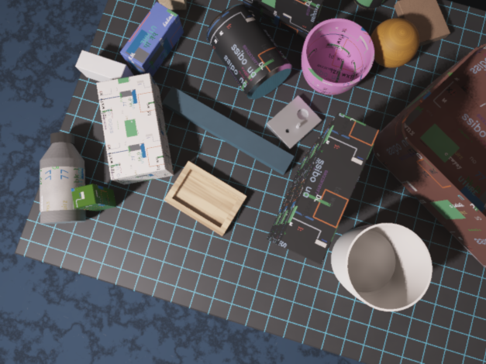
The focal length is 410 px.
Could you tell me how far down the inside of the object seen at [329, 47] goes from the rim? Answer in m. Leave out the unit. 0.06
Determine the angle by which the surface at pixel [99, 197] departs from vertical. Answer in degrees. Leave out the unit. 0
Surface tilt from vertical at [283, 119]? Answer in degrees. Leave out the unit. 90
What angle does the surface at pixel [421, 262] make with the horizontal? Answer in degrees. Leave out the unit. 89
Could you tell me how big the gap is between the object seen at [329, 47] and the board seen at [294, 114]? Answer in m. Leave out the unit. 0.02
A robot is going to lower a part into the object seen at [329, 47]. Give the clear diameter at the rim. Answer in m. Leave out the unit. 0.09
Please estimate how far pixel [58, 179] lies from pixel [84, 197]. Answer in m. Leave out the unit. 0.06
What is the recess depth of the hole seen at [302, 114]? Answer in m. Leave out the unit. 0.01
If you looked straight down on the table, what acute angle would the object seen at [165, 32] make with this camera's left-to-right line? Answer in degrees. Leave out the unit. 57
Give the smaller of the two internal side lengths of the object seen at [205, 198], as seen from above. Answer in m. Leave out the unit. 0.05
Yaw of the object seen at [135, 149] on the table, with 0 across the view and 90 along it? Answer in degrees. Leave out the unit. 79
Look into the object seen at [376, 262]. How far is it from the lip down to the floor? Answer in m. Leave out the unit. 0.10
